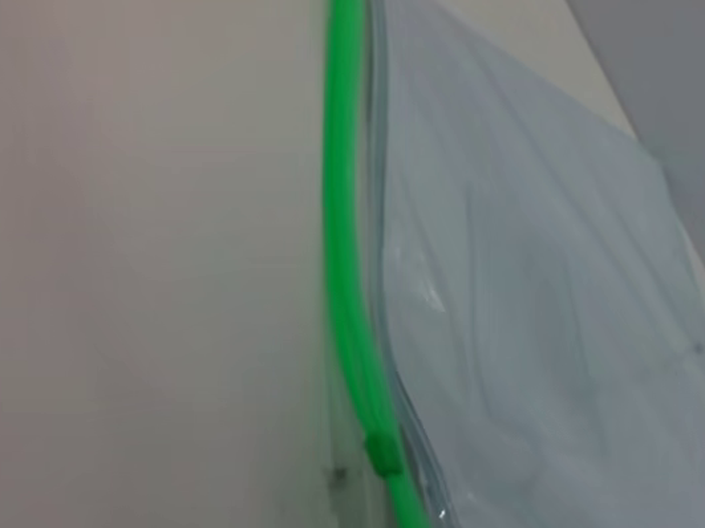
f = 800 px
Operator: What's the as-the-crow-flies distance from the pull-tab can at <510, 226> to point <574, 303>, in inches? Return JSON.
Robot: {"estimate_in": null}
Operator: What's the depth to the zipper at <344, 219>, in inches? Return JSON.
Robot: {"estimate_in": 10}
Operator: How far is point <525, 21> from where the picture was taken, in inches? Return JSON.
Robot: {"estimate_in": 16}
